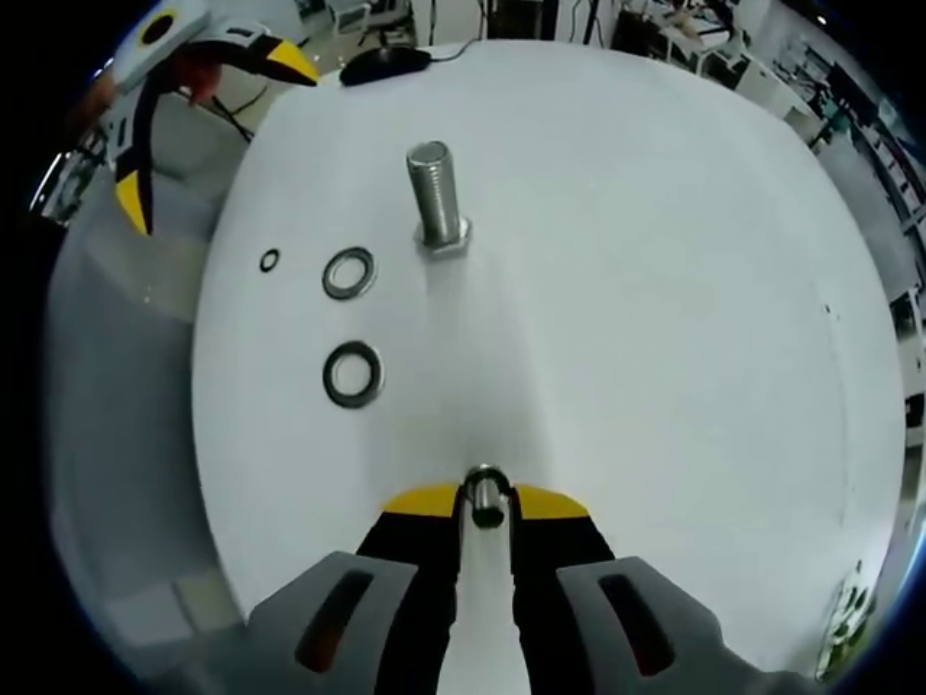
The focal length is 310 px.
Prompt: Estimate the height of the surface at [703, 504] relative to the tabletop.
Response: ~0.0 cm

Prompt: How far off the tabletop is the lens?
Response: ~14.8 cm

